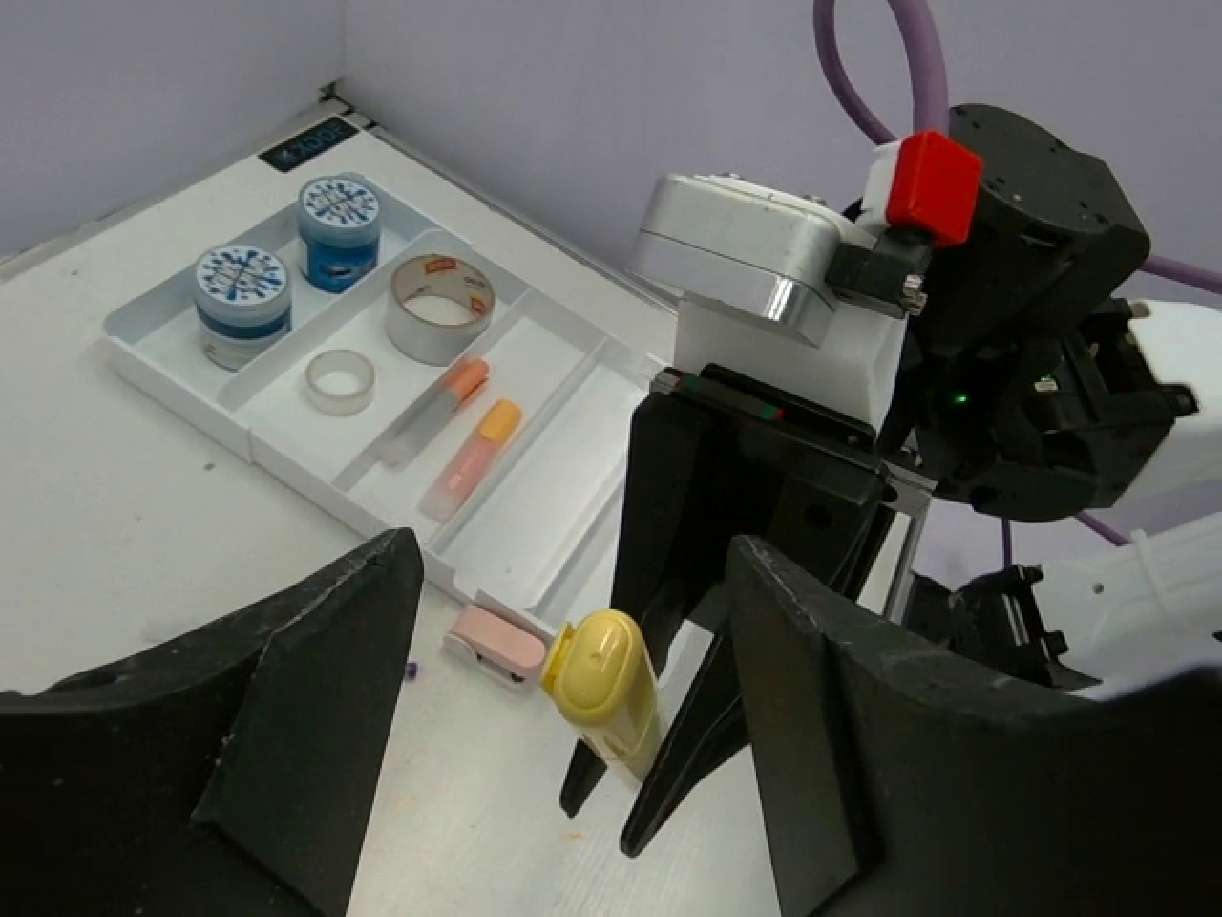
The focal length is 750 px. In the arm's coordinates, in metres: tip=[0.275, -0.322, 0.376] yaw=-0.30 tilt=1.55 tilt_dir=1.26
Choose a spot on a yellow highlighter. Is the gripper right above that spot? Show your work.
Yellow highlighter: at (608, 688)
Spot straight below the gripper: (404, 869)
Error right in the picture ~ 0.015 m
Error up in the picture ~ -0.018 m, after correcting for the viewing angle (in raw pixels, the point is above the landing spot)
Picture right, in the arm's axes = (cos(yaw), sin(yaw)) = (cos(-0.30), sin(-0.30)) = (0.955, -0.296)
Picture up, in the arm's axes = (-sin(yaw), cos(yaw)) = (0.296, 0.955)
Move = error right * picture right + error up * picture up = 0.015 * (0.955, -0.296) + (-0.018) * (0.296, 0.955) = (0.009, -0.022) m
New position = tip + move = (0.275, -0.322) + (0.009, -0.022) = (0.284, -0.344) m
Distance to move = sqrt(0.009**2 + (-0.022)**2) = 0.024 m
Lined up (within 0.02 m)? 0.024 >= 0.02, so no
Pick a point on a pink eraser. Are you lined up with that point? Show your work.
Pink eraser: at (501, 640)
Spot straight below the gripper: (404, 869)
Error right in the picture ~ 0.037 m
Error up in the picture ~ 0.125 m
Picture right, in the arm's axes = (cos(yaw), sin(yaw)) = (cos(-0.30), sin(-0.30)) = (0.955, -0.296)
Picture up, in the arm's axes = (-sin(yaw), cos(yaw)) = (0.296, 0.955)
Move = error right * picture right + error up * picture up = 0.037 * (0.955, -0.296) + 0.125 * (0.296, 0.955) = (0.072, 0.108) m
New position = tip + move = (0.275, -0.322) + (0.072, 0.108) = (0.347, -0.214) m
Distance to move = sqrt(0.072**2 + 0.108**2) = 0.130 m
Lined up (within 0.02 m)? 0.130 >= 0.02, so no
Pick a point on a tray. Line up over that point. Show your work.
Tray: at (573, 545)
Spot straight below the gripper: (404, 869)
Error right in the picture ~ 0.089 m
Error up in the picture ~ 0.221 m
Picture right, in the arm's axes = (cos(yaw), sin(yaw)) = (cos(-0.30), sin(-0.30)) = (0.955, -0.296)
Picture up, in the arm's axes = (-sin(yaw), cos(yaw)) = (0.296, 0.955)
Move = error right * picture right + error up * picture up = 0.089 * (0.955, -0.296) + 0.221 * (0.296, 0.955) = (0.150, 0.185) m
New position = tip + move = (0.275, -0.322) + (0.150, 0.185) = (0.425, -0.137) m
Distance to move = sqrt(0.150**2 + 0.185**2) = 0.238 m
Lined up already (within 0.02 m)? 0.238 >= 0.02, so no
